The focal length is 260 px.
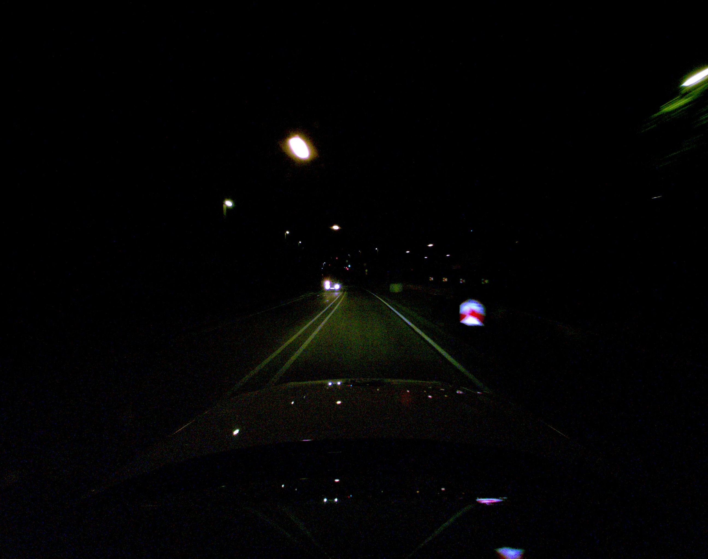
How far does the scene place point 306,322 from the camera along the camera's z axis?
9730mm

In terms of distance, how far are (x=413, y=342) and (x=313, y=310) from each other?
26.6 feet

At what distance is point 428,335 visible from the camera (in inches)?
280

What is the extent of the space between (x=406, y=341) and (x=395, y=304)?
9272 mm

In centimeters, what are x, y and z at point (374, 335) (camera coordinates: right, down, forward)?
(43, 158, 731)

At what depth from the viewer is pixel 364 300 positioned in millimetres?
19908

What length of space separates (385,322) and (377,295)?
16.6 m

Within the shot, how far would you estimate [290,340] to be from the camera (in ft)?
22.2

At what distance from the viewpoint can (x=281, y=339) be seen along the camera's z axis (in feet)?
23.2

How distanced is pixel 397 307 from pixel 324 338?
811cm

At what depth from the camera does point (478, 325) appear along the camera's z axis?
6.69 meters

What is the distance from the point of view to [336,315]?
1139cm

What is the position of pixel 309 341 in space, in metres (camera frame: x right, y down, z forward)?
(-1.27, 1.60, 6.76)

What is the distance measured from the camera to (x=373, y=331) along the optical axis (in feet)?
25.8

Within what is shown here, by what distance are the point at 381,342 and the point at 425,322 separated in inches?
110

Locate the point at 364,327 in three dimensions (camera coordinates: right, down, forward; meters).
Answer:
(0.17, 1.57, 8.43)

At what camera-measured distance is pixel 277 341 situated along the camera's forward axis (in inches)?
265
